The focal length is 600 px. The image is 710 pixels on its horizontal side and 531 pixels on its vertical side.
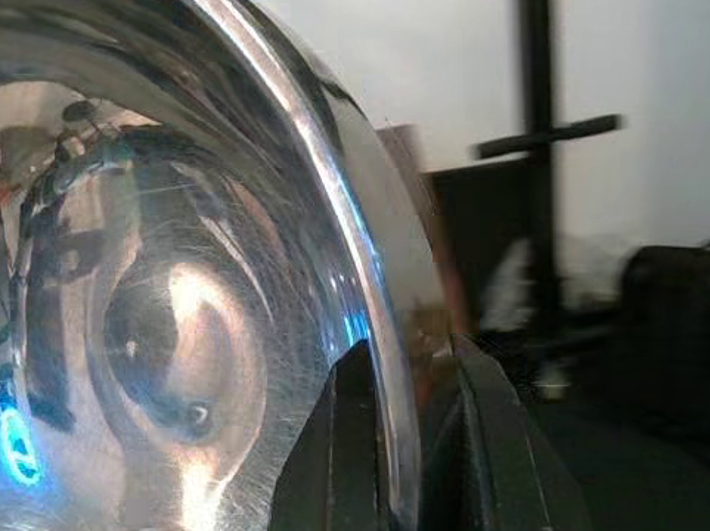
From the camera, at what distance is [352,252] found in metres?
0.07

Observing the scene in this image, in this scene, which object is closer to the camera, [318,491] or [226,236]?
[318,491]

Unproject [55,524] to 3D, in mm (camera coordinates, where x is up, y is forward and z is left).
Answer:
(-62, 139, 72)

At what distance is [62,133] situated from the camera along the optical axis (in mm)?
127

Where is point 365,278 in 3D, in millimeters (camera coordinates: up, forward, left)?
(-1, 68, -1)

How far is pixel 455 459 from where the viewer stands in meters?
0.07

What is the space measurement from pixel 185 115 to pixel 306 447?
0.220ft

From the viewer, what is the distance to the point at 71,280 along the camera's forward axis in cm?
13.6

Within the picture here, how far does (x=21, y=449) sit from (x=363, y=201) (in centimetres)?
12.6

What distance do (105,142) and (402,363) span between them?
0.290 feet

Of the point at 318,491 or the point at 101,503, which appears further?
the point at 101,503

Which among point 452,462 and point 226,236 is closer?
point 452,462

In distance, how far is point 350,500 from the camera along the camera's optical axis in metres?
0.07

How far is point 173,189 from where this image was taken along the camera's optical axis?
4.77 inches

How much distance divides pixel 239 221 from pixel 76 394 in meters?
0.06

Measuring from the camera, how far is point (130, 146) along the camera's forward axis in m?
0.12

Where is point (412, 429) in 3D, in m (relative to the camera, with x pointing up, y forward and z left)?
(-0.019, 0.069, -0.007)

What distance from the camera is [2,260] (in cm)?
14.0

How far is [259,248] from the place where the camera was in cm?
11.4

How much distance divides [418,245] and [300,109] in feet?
0.08

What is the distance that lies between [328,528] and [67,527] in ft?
0.35
